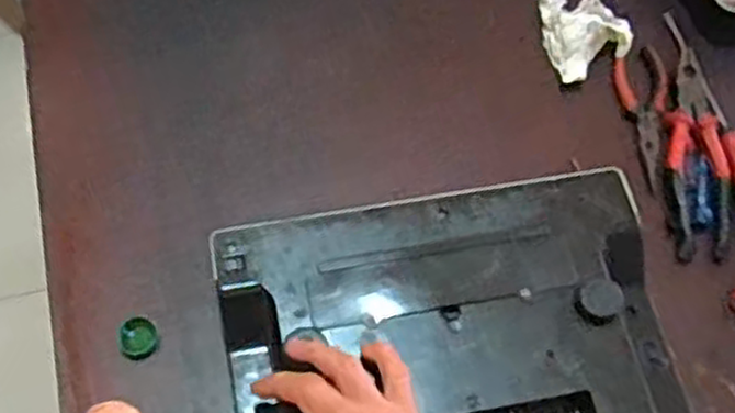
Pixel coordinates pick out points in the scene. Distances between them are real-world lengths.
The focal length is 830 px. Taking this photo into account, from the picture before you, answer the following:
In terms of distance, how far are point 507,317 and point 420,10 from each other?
38.2 centimetres

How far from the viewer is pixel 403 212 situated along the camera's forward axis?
25.62 inches

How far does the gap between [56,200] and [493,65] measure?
1.427 feet

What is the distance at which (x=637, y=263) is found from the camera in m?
0.654

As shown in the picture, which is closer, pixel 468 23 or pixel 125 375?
pixel 125 375

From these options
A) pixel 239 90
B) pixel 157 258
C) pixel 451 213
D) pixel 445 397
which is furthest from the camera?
pixel 239 90

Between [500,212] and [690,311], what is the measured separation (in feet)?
0.662

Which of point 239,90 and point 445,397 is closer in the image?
point 445,397

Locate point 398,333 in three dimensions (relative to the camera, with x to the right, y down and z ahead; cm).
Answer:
(2.2, 9.1, 60.3)

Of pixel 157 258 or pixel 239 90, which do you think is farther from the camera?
pixel 239 90

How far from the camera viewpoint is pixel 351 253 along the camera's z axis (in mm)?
627

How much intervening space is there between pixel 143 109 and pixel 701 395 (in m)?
0.551

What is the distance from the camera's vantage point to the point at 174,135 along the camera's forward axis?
0.776 metres

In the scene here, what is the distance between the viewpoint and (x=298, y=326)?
60.6cm

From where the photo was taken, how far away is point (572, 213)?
0.654 metres

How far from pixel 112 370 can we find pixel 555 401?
346 mm

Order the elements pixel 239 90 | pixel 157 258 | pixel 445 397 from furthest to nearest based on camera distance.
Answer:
pixel 239 90 > pixel 157 258 > pixel 445 397

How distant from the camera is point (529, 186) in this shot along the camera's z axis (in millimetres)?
670

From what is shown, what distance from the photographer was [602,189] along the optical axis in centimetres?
66.8

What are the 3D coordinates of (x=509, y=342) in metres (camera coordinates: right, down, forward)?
(0.104, 0.099, 0.613)

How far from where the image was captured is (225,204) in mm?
755

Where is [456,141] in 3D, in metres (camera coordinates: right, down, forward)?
(0.085, -0.062, 0.794)

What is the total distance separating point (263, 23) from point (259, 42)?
2.2 centimetres
